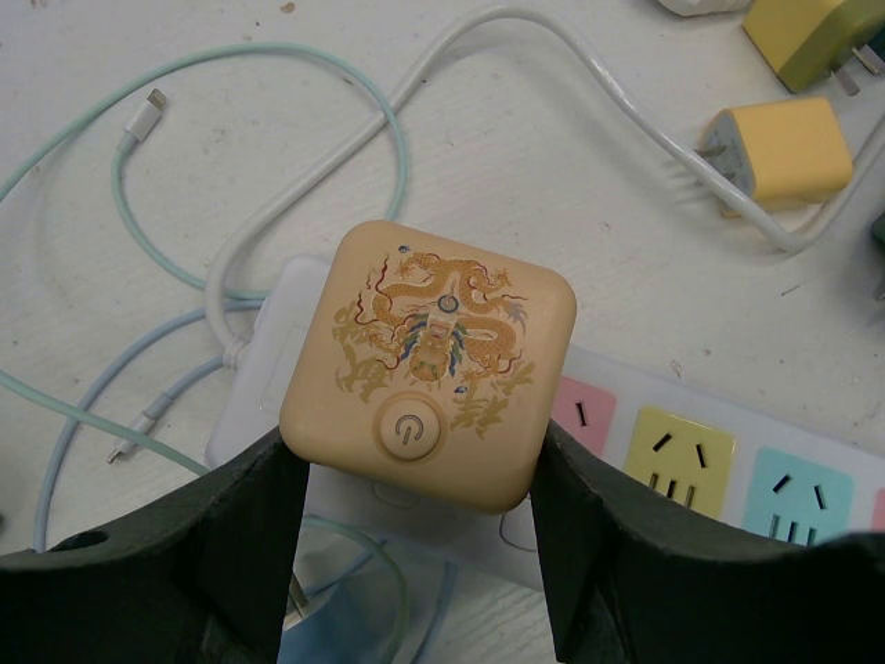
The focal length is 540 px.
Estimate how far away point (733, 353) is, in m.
0.217
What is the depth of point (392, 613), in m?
0.186
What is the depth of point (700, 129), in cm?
23.9
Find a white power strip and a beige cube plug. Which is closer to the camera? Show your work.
White power strip: pixel (761, 473), depth ≈ 17.3 cm
Beige cube plug: pixel (425, 379), depth ≈ 11.1 cm
Depths: 11.1 < 17.3
Closer to the camera: beige cube plug
